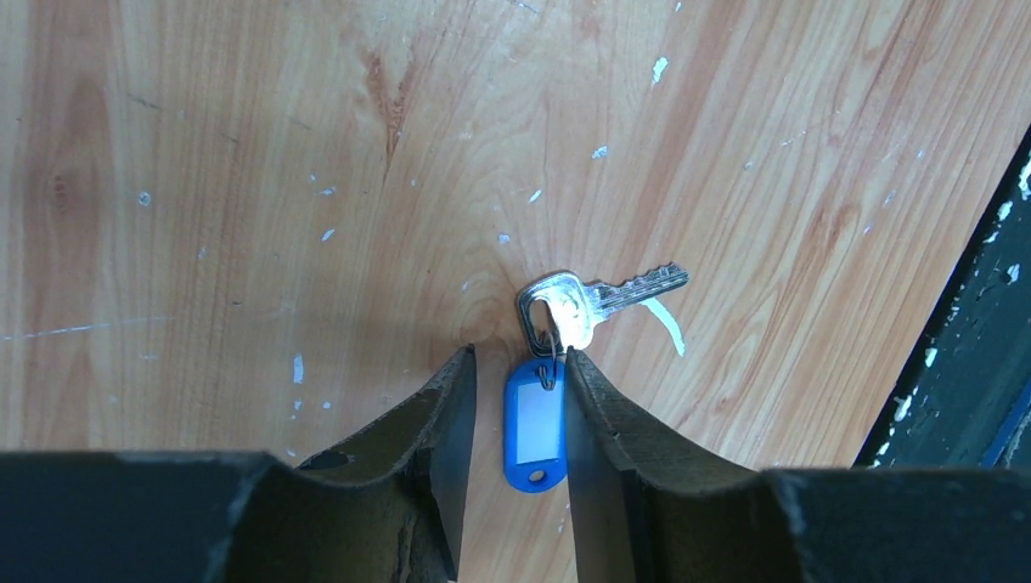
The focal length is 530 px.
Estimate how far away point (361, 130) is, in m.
0.126
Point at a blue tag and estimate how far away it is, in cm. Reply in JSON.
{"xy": [535, 409], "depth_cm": 16.2}
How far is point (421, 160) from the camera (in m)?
0.132
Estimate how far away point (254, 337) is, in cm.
13.6
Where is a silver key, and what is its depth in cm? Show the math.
Location: (581, 303)
Opposite edges: (521, 322), (687, 281)
Size in pixels = √((687 − 521)² + (322 − 281)²) = 171 px
True size ≈ 5.4 cm
Depth = focal length × true size ÷ size in pixels = 530 × 5.4 ÷ 171 = 16.7 cm
